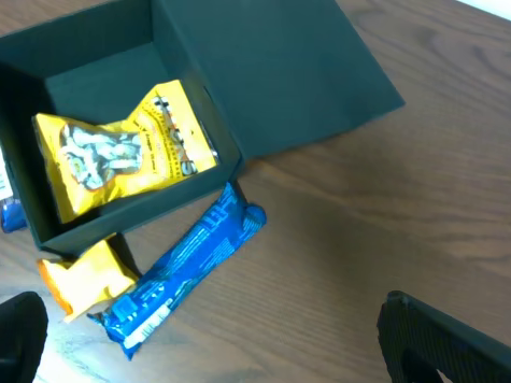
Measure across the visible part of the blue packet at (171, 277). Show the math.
True size ≈ 17.2 cm
Opposite edges: (110, 337), (248, 204)
Size in the image = √((248 − 110)² + (337 − 204)²) = 192 px
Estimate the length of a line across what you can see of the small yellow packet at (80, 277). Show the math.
True size ≈ 6.3 cm
Opposite edges: (52, 292), (116, 259)
Size in the image = √((116 − 52)² + (292 − 259)²) = 72 px
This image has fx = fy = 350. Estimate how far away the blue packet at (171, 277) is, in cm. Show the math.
Distance from the camera = focal length × true size / size in the image = 350 × 17.2 / 192 = 31.4 cm
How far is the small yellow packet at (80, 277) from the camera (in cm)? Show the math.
Distance from the camera = focal length × true size / size in the image = 350 × 6.3 / 72 = 30.6 cm
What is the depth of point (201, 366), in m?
0.324
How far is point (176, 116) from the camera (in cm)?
34.9
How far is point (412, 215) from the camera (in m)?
0.383
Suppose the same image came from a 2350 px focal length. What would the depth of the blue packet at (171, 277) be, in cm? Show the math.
Distance from the camera = focal length × true size / size in the image = 2350 × 17.2 / 192 = 210.5 cm
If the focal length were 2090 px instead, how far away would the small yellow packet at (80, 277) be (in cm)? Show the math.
Distance from the camera = focal length × true size / size in the image = 2090 × 6.3 / 72 = 182.9 cm
